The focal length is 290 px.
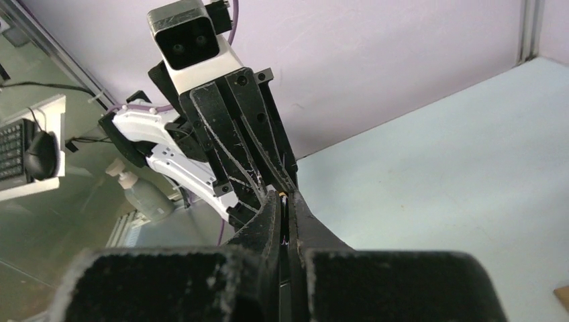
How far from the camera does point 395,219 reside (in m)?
0.55

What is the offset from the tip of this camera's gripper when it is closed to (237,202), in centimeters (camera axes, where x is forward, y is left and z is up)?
(37.9, 9.0, -5.6)

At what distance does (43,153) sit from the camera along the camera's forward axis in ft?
1.85

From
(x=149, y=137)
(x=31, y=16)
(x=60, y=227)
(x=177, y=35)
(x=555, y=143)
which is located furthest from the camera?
(x=60, y=227)

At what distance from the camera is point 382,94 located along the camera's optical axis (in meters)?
0.80

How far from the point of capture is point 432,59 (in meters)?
0.75

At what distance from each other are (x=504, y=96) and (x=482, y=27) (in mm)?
195

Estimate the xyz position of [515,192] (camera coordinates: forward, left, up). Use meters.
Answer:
(0.494, -0.396, -0.052)

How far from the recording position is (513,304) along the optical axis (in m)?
0.39

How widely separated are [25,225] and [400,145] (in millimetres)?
2173

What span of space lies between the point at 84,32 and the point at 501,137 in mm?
904

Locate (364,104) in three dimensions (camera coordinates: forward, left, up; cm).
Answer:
(80.7, -21.8, 16.2)

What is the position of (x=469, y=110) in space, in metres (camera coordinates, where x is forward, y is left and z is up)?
(0.680, -0.433, 0.123)

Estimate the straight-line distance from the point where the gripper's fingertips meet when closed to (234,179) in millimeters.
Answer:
99

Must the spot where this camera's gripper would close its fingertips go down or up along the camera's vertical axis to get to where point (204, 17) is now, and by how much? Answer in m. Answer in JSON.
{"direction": "up", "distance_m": 0.117}

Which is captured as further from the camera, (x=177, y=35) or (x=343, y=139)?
(x=343, y=139)

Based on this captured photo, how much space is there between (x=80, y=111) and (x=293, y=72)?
1.718 feet

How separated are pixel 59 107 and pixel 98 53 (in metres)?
0.15

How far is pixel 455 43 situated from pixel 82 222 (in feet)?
7.02

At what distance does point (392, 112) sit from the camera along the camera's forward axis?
32.84 inches

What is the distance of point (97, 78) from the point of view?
2.188 ft

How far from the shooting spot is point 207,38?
0.21 meters

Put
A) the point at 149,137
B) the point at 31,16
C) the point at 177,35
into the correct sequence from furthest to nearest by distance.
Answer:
the point at 31,16, the point at 149,137, the point at 177,35

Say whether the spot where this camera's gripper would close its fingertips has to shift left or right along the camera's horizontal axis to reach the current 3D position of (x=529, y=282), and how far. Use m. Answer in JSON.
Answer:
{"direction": "right", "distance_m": 0.336}

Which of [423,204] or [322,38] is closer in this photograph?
[423,204]

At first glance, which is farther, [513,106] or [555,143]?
[513,106]

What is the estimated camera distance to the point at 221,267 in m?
0.03
